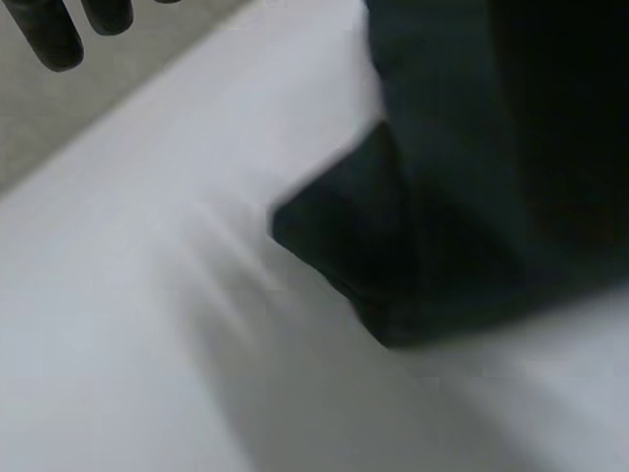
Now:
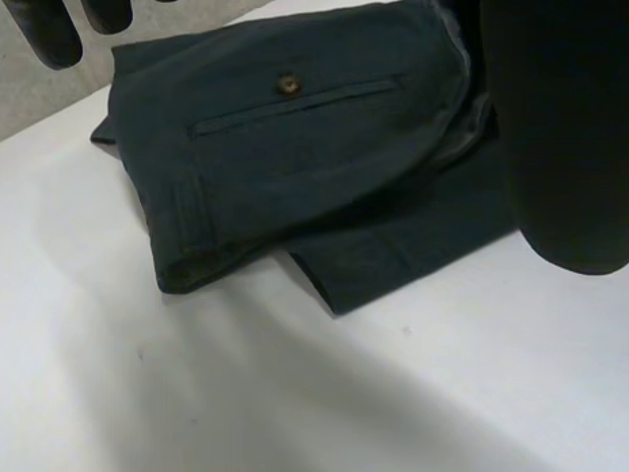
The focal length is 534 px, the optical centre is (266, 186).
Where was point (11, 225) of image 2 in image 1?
[183, 184]
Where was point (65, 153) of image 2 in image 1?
[217, 96]
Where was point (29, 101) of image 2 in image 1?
[161, 41]
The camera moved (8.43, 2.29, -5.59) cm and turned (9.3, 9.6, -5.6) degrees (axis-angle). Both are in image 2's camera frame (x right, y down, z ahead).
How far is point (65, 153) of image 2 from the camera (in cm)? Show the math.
Match in image 1: (217, 96)
Lens distortion: small
Without the rotation = (217, 96) rotated by (-9.3, -9.6, 5.6) degrees = (131, 173)
Shift in x = 131 - 65 = 66 px
Pixels from centre = 131 - 266 = -135 px
Depth = (focal length × move right - pixels from centre × move ahead) / shift = (534 × 8.43 - (-135) × (-5.59)) / 66 = (4501.62 - 754.65) / 66 = 3746.97 / 66 = 56.8 cm
